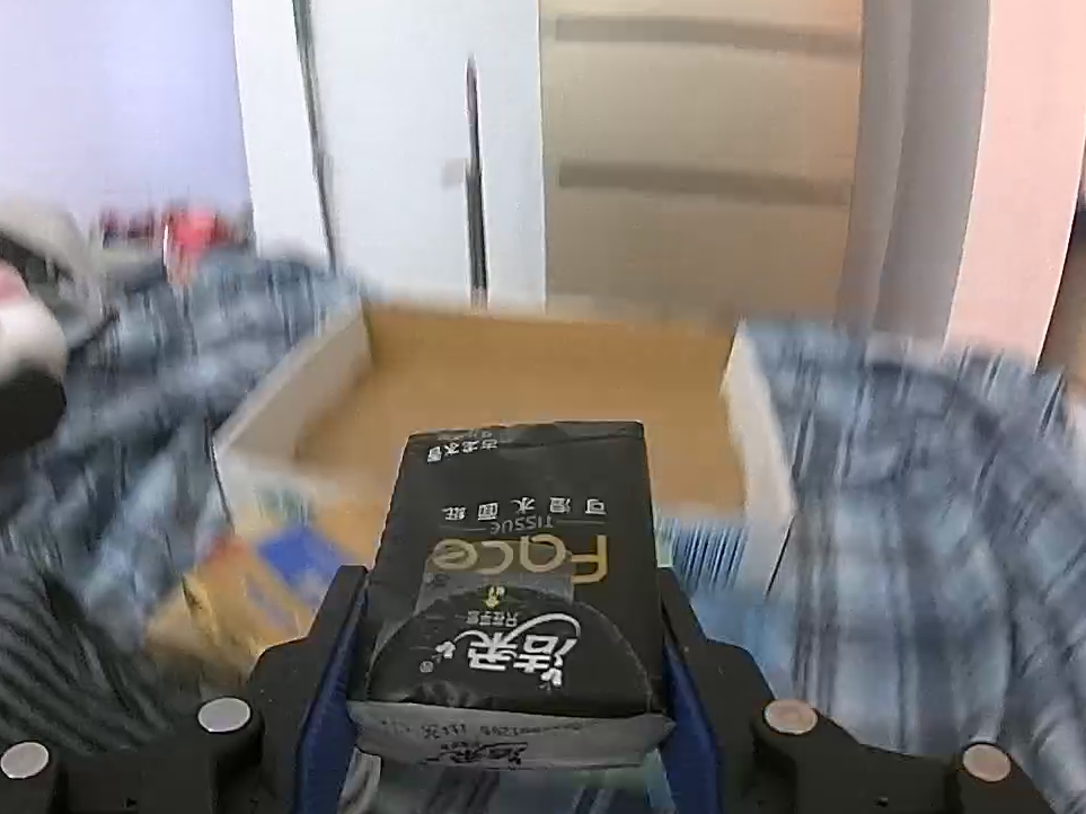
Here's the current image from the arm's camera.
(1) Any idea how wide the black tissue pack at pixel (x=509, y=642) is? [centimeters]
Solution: 4.5 centimeters
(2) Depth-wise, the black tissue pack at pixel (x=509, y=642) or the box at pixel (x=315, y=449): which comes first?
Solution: The black tissue pack
